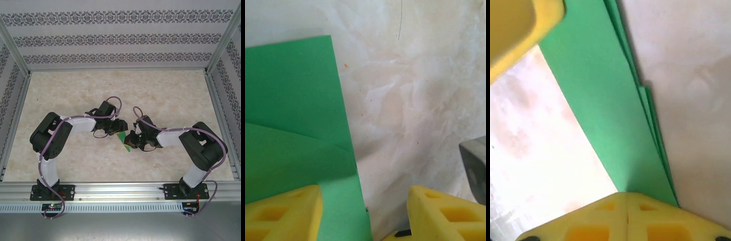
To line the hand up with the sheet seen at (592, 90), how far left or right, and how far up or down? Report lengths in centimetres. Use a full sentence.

Pointing the fingers straight at the sheet seen at (592, 90) calls for a shift of 1.2 centimeters to the left and 3.7 centimeters up.

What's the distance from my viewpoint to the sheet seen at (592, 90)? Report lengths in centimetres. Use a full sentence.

Relative to the camera, the sheet seen at (592, 90) sits at a depth of 8.7 centimeters.

